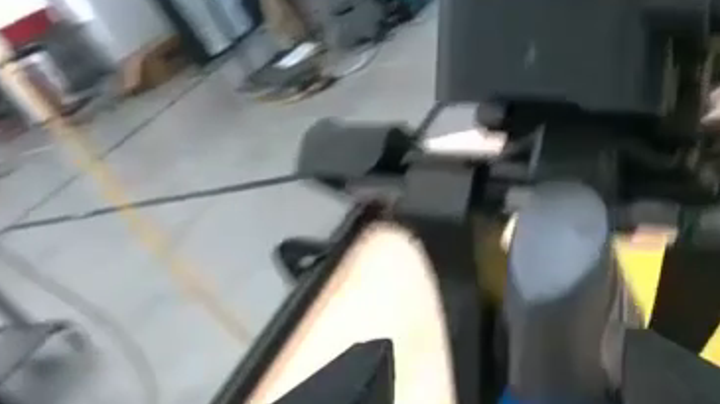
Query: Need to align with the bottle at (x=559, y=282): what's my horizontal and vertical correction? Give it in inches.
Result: Go 0.5 in to the right and 0.1 in up.
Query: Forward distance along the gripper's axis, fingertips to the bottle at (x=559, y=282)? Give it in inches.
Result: Around 1.0 in to go.
